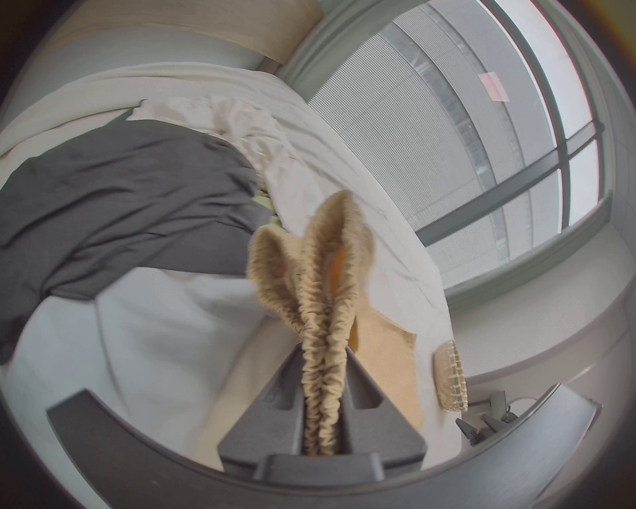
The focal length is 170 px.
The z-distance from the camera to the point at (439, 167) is 96.1 cm.
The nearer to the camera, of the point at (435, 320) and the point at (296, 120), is the point at (296, 120).
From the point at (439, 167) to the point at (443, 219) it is 43.4 cm.
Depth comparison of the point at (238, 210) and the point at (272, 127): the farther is the point at (272, 127).
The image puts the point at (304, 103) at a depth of 72.6 cm.
